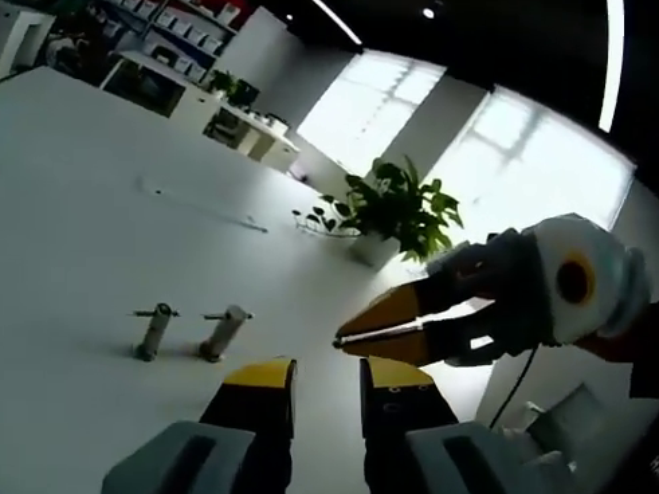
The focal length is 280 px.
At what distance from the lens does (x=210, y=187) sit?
0.60 m

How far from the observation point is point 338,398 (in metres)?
0.32

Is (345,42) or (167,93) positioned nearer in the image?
(167,93)

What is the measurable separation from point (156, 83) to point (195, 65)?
0.82 m

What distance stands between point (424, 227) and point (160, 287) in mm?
749

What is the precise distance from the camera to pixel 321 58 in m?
4.53

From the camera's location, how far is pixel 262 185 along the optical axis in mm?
888

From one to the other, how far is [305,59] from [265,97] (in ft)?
3.73

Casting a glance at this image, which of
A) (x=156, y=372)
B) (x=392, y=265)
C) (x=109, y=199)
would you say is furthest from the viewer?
(x=392, y=265)

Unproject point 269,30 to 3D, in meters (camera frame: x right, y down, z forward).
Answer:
(-1.145, -4.160, 4.214)

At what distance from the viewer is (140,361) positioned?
7.40 inches

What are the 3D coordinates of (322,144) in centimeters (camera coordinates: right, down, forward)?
(-9.4, -150.4, 398.4)

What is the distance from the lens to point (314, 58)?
4.66 meters

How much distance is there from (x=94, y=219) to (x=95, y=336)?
171mm

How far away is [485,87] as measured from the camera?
247.8 cm

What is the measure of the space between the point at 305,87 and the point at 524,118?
375.2cm

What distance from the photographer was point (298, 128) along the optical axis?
14.386 ft

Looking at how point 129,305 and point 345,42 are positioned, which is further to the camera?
point 345,42

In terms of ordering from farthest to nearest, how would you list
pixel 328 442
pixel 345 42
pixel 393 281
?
pixel 345 42 → pixel 393 281 → pixel 328 442

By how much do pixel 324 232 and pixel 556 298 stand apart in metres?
0.79

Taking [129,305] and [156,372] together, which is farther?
[129,305]

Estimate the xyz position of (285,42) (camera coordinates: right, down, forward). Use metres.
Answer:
(-0.864, -4.063, 4.542)

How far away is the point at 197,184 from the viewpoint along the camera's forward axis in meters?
0.56
